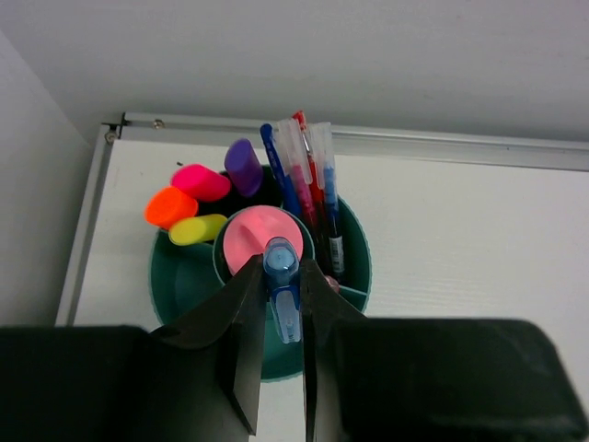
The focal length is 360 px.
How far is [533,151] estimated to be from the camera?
0.437 m

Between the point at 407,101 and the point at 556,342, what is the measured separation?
287 millimetres

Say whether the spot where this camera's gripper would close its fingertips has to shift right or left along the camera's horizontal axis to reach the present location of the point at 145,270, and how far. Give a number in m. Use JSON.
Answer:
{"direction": "left", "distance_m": 0.128}

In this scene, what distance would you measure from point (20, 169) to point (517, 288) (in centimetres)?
50.8

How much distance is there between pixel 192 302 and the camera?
0.876 feet

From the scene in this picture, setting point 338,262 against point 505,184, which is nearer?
point 338,262

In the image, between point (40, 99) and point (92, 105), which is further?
point (92, 105)

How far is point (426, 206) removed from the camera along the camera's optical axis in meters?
0.375

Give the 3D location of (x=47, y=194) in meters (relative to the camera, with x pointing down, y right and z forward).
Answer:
(-0.030, -0.280, 0.399)

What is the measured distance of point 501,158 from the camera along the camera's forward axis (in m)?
0.425

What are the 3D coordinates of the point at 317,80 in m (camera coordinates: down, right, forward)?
(-0.149, 0.020, 0.382)

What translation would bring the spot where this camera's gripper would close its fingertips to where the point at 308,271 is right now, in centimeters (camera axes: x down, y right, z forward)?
(-0.1, 1.0, -2.5)

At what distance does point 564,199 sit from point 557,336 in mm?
154

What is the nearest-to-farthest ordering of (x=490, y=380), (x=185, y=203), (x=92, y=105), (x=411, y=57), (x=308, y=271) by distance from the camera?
(x=490, y=380) < (x=308, y=271) < (x=185, y=203) < (x=411, y=57) < (x=92, y=105)

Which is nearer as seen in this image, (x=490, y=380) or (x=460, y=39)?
(x=490, y=380)

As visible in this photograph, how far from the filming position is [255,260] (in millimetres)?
142

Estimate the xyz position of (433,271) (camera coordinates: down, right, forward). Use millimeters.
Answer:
(48, 132, 350)

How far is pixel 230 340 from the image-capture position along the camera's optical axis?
0.070 meters

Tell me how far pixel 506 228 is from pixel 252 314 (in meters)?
0.364

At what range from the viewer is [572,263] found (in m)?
0.370

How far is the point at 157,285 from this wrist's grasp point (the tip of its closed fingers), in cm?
13.0

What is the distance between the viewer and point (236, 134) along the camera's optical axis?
0.399m

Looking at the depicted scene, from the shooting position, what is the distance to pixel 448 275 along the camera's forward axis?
0.350 m

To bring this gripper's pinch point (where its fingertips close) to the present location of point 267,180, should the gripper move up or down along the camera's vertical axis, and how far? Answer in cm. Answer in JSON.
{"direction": "up", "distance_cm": 4.7}

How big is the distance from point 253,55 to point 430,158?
22.5cm

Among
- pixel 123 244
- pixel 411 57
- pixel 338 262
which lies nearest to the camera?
pixel 338 262

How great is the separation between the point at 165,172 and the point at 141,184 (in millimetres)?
25
